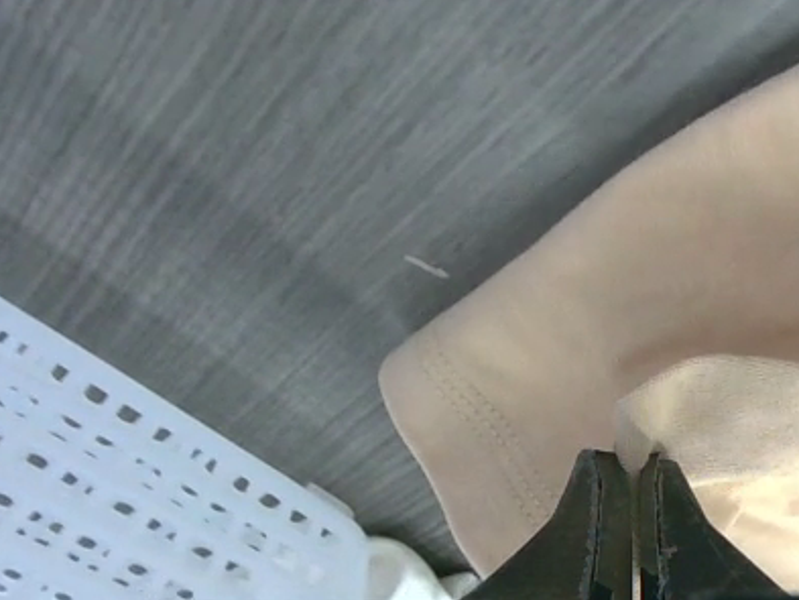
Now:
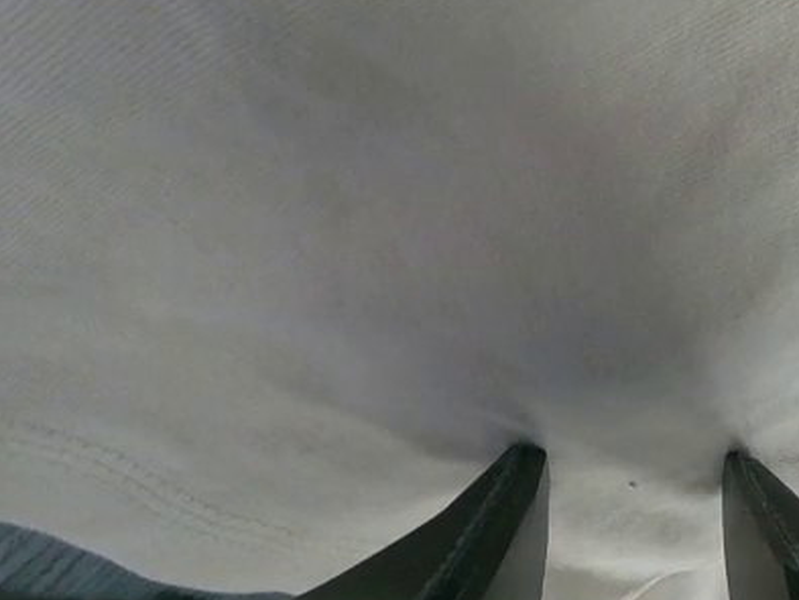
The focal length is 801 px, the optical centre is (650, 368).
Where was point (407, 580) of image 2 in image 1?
on the gripper
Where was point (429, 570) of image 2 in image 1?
on the gripper
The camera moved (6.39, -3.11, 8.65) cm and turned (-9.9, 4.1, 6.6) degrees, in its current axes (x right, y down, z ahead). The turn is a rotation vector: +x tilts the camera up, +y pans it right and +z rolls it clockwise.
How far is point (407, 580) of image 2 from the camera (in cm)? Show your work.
Same point in image 1: it moves with the camera, so can't triangulate
Estimated depth ~ 8.3 cm
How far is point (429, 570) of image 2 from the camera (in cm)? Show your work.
Same point in image 1: it moves with the camera, so can't triangulate
Estimated depth ~ 8.7 cm
